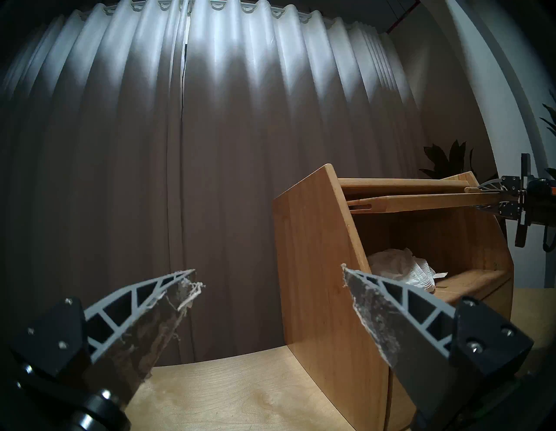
[request] From the camera, how far is the pants @ <399, 268>? Roughly is fine. Tell me briefly.
[reply] I'd estimate 38 cm.
[request] How far does point <282, 373> lie from the point of view of this shot? Roughly is fine. Tell me briefly.
[reply] About 41 cm.
[request] How far from the cabinet @ <318, 264> is the pants @ <399, 268>? Roughly is fine. Tell me briefly.
[reply] About 17 cm apart.
[request] Tell me the distance from the camera to point <224, 332>. Roughly is fine. Tell me briefly.
[reply] Around 98 cm.
[request] quick q: point <416, 89> under 70 cm from the cam?
[reply] No.
[request] How far is point <295, 8> from where the picture was taken? Roughly is fine. Tell me briefly.
[reply] Roughly 147 cm from the viewpoint.
[request] The cabinet @ <318, 264> is how far from the camera? Roughly is fine. Tell me briefly.
[reply] 34 cm from the camera.
[request] Need the closer of point <287, 22> and point <312, 300> to the camera. Tell me briefly.
[reply] Point <312, 300> is nearer.
